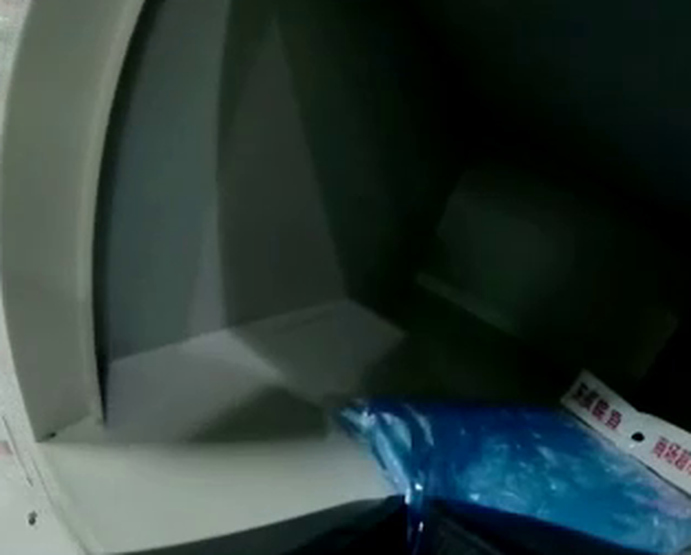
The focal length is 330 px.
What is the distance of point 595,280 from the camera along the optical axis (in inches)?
12.70

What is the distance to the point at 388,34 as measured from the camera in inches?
7.20

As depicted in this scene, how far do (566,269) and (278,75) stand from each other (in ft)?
1.178

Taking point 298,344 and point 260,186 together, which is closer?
point 260,186

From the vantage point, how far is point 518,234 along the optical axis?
0.370m

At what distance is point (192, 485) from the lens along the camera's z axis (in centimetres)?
9.8

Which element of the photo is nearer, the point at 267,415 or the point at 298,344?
the point at 267,415

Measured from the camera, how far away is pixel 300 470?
118 millimetres

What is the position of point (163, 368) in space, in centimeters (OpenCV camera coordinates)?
(-8.5, 3.9, 14.5)

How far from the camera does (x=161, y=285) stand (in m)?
0.146

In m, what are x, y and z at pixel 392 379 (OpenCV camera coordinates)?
(0.029, 0.064, 0.201)

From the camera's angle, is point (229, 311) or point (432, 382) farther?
point (432, 382)

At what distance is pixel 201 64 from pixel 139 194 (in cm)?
5.2

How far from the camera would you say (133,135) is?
0.360 feet

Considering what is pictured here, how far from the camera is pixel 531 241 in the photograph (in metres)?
0.362

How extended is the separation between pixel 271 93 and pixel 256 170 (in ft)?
0.118

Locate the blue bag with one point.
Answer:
[544, 463]
